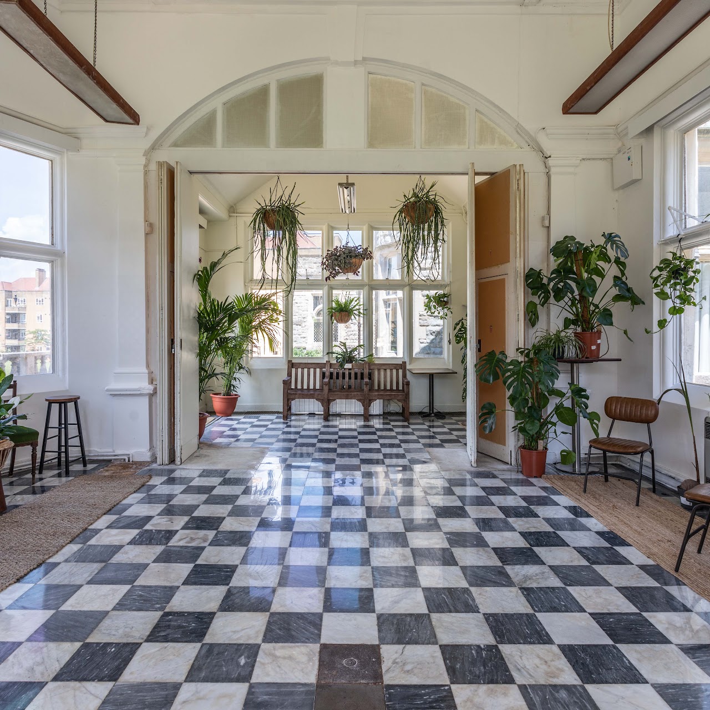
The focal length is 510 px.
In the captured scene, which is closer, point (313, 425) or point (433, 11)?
point (433, 11)

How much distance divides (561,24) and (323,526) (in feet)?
16.8

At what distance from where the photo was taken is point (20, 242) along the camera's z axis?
15.6 feet

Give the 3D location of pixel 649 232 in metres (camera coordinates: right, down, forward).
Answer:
(2.61, -1.09, 4.55)

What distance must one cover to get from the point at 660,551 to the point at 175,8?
6.06 m

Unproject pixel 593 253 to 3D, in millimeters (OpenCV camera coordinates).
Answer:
(2067, -881, 4449)

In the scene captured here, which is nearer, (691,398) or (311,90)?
(691,398)

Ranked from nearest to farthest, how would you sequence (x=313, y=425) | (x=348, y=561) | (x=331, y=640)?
(x=331, y=640) → (x=348, y=561) → (x=313, y=425)

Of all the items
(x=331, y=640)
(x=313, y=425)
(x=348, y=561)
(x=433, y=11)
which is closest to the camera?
(x=331, y=640)

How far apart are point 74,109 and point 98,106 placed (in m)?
0.78

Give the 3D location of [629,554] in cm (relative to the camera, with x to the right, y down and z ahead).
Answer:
(163, 119, 305)

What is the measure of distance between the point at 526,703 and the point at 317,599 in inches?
41.5

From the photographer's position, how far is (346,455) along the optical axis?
551 cm

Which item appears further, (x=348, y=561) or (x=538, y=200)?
(x=538, y=200)

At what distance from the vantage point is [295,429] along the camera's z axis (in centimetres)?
704

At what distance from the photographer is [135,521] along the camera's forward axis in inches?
141

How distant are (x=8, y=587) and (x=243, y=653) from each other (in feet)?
4.66

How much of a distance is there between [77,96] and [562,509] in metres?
5.05

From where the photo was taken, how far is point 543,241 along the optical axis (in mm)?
5078

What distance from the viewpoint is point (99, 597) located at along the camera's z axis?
2.55 metres

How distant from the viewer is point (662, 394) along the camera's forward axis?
14.1 ft

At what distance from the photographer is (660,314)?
4.51 metres

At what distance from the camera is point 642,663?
80.3 inches
